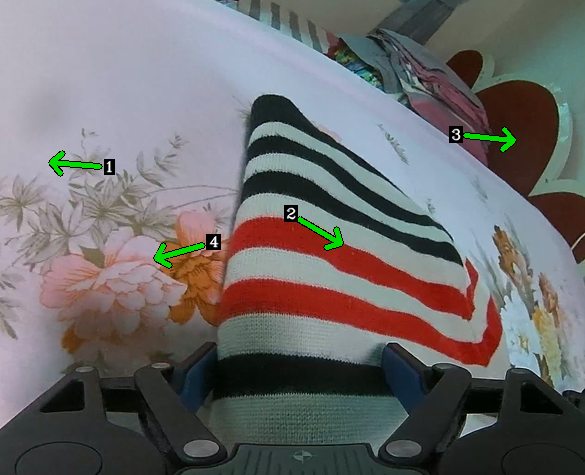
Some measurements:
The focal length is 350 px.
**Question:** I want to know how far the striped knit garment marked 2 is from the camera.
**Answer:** Close to 180 mm.

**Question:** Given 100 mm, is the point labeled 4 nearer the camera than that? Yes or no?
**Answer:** no

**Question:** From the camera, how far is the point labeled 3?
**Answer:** The point labeled 3 sits about 1224 mm away.

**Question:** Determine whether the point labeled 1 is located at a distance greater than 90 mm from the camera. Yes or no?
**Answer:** yes

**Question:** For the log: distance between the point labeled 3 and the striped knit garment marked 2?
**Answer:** Approximately 1455 mm.

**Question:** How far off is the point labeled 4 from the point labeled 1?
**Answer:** Straight line: 84 mm.

